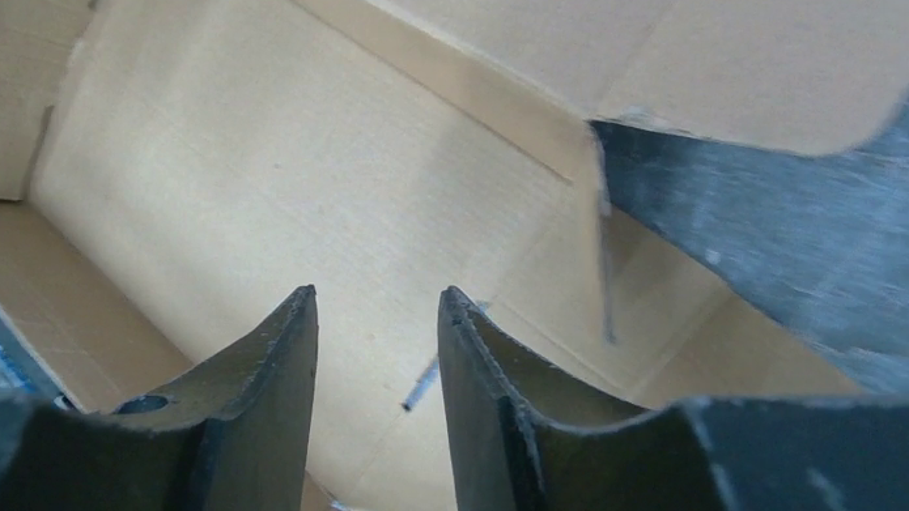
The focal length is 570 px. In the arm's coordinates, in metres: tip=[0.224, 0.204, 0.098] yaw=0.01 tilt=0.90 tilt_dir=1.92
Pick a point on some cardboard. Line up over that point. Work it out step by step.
Cardboard: pixel (203, 139)
Where the gripper would land: (462, 262)
Error right in the image ≈ -0.130 m
Error up in the image ≈ 0.056 m
Image right, in the arm's axes = (cos(yaw), sin(yaw)) = (cos(0.01), sin(0.01)) = (1.000, 0.010)
Image up, in the arm's axes = (-sin(yaw), cos(yaw)) = (-0.010, 1.000)
Move = error right × image right + error up × image up = -0.130 × (1.000, 0.010) + 0.056 × (-0.010, 1.000) = (-0.131, 0.055) m
New position = tip + move = (0.224, 0.204) + (-0.131, 0.055) = (0.093, 0.259) m
Length of the move = √((-0.131)² + 0.055²) = 0.142 m
Lined up already (within 0.02 m)? 0.142 ≥ 0.02, so no
